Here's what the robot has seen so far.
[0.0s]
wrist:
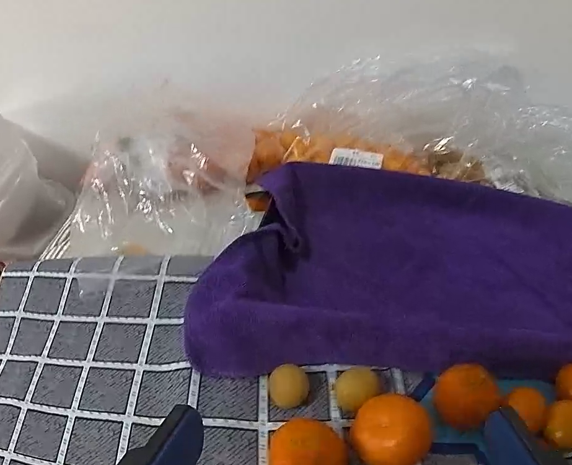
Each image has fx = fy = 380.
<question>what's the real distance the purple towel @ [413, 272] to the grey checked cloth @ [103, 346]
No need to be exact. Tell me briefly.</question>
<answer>Approximately 25 cm.</answer>
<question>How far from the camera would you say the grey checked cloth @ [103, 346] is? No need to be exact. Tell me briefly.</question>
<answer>About 24 cm.</answer>
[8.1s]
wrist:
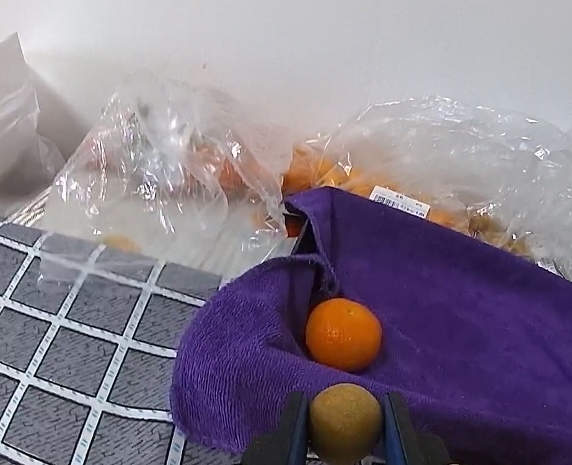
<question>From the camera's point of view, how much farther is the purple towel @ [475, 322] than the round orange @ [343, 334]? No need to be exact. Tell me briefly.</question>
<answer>About 8 cm.</answer>
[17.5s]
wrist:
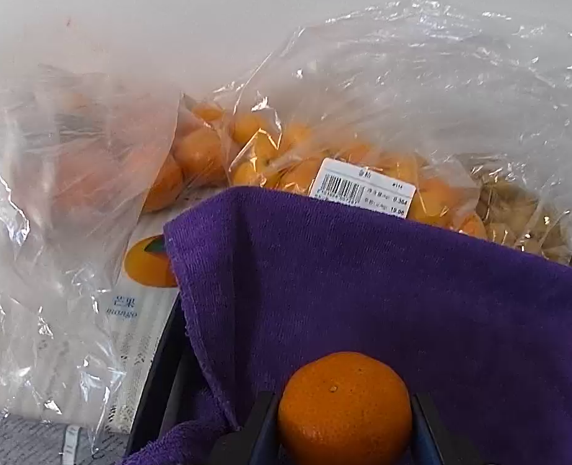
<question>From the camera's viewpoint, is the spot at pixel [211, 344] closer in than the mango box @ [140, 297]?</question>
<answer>Yes.</answer>
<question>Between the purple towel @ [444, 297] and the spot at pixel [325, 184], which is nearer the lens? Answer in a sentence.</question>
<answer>It's the purple towel @ [444, 297].</answer>
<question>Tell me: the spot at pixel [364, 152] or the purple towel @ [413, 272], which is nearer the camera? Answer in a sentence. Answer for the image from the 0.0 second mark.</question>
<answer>The nearer one is the purple towel @ [413, 272].</answer>
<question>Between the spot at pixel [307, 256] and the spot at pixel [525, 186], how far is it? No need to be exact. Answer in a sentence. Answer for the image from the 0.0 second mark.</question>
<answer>The distance is about 28 cm.</answer>
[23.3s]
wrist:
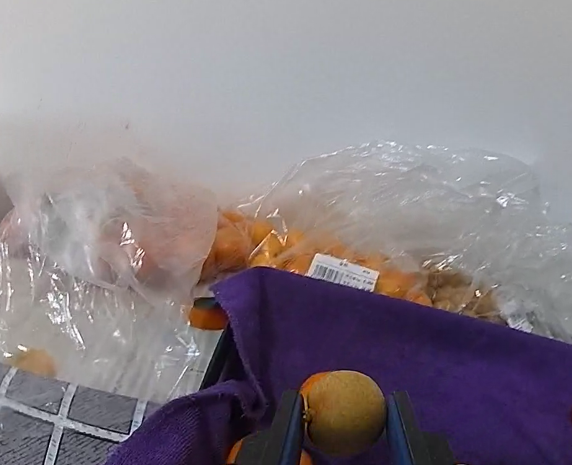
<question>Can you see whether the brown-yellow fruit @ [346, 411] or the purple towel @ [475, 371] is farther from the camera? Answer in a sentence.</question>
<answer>The purple towel is farther.</answer>
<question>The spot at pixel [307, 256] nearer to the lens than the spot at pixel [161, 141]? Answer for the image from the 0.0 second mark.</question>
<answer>Yes.</answer>
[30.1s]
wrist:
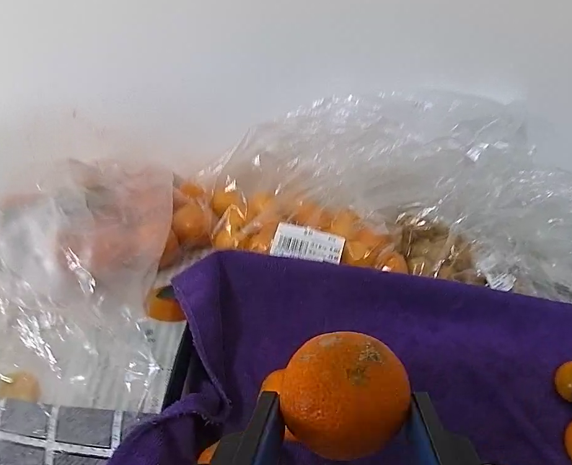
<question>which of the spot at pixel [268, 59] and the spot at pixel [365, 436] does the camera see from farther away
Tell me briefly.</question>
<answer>The spot at pixel [268, 59].</answer>
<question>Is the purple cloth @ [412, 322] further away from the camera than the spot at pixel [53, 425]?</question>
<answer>Yes.</answer>
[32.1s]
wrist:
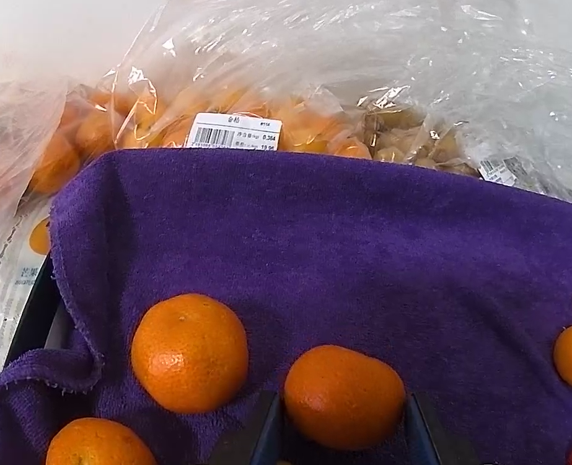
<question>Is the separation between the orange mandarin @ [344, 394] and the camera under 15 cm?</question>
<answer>Yes.</answer>
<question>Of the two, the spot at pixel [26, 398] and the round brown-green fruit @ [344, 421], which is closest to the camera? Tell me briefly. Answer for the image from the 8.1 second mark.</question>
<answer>the round brown-green fruit @ [344, 421]</answer>
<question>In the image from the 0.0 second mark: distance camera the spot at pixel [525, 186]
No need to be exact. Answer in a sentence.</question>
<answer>The spot at pixel [525, 186] sits about 38 cm away.</answer>
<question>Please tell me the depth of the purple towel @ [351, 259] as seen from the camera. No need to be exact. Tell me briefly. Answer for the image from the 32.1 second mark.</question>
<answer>About 19 cm.</answer>
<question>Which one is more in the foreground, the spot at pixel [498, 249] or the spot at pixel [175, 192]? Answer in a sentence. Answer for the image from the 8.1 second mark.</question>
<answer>I'd say the spot at pixel [175, 192].</answer>
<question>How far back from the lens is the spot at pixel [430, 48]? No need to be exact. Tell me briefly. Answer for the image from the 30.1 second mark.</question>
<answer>About 32 cm from the camera.</answer>
